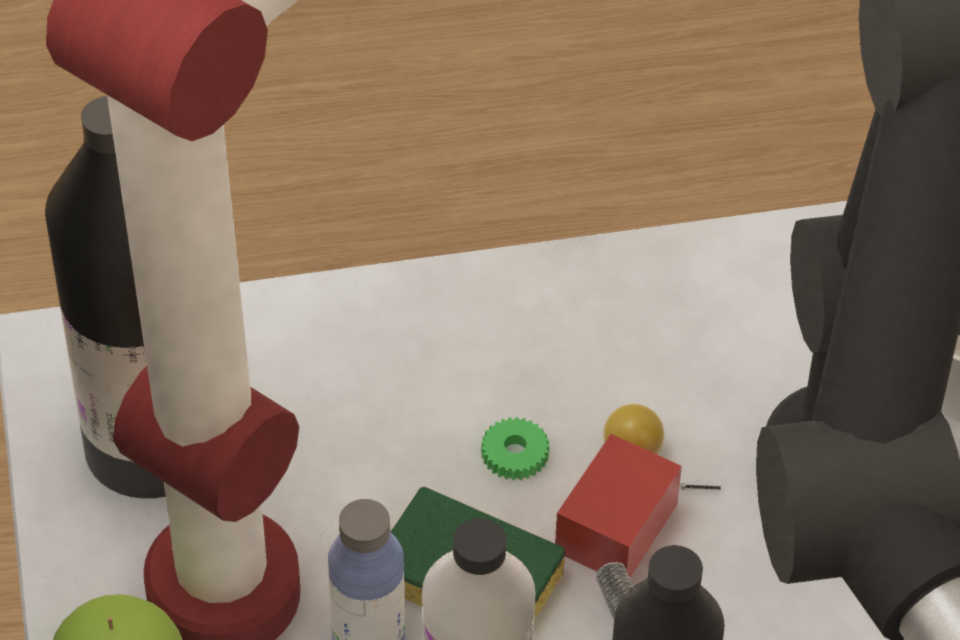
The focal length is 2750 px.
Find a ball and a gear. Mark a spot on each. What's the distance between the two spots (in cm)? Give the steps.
Ball: pixel (636, 426), depth ≈ 176.5 cm
Gear: pixel (511, 460), depth ≈ 178.1 cm
Offset in the image plane ≈ 8.3 cm
Depth offset = 178.1 - 176.5 = 1.6 cm
Distance = sqrt(offset in the image plane^2 + depth offset^2) = sqrt(8.3^2 + 1.6^2) = 8.5 cm
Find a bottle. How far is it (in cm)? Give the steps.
Pixel: (478, 589)
Edge pixels: (425, 578), (531, 578)
Apparent size = 531 - 425 = 106 px
Real size ≈ 6.1 cm
Depth = focal length * real size / apparent size = 2750 * 6.1 / 106 = 158.3 cm
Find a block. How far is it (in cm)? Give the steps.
Pixel: (618, 506)
Edge pixels: (581, 563), (652, 453)
Apparent size = sqrt((652 - 581)^2 + (563 - 453)^2) = 131 px
Real size ≈ 8.3 cm
Depth = focal length * real size / apparent size = 2750 * 8.3 / 131 = 174.2 cm
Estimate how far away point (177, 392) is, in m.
1.519
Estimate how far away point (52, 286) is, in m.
2.868
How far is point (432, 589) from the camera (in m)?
1.573
